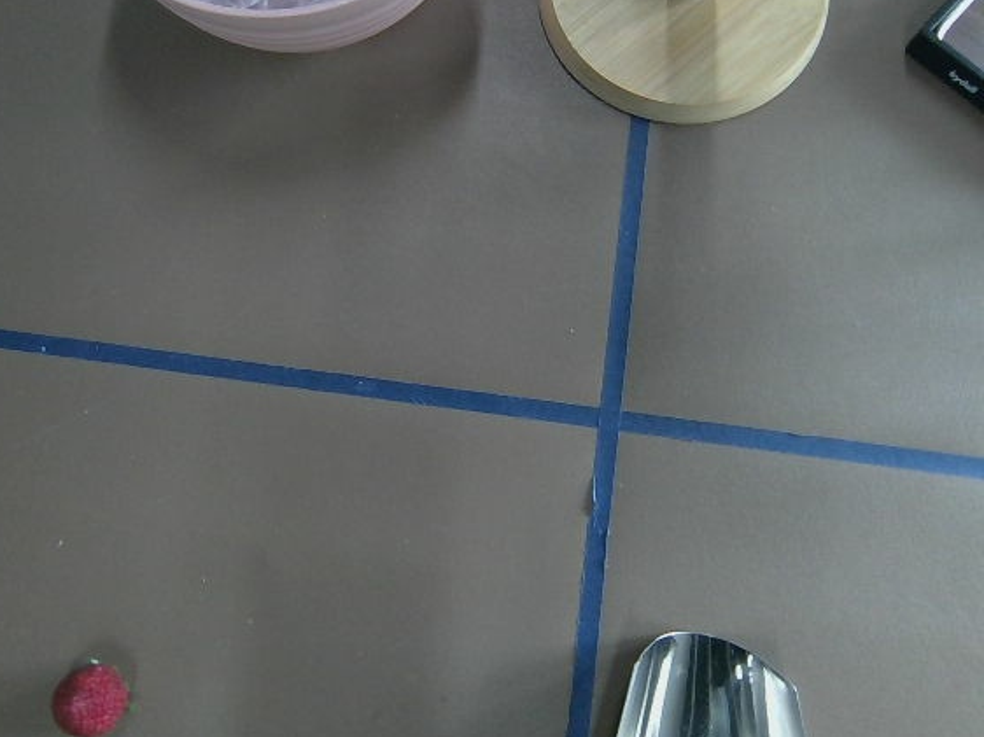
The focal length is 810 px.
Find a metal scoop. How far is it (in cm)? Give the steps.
Pixel: (701, 690)
Endpoints: (629, 689), (794, 689)
Size in pixels = 794 - 629 = 165 px
Real size: about 7.4 cm
Depth = focal length * real size / size in pixels = 810 * 7.4 / 165 = 36.3 cm
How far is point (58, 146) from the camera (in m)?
0.438
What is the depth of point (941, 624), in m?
0.375
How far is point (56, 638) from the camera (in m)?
0.389
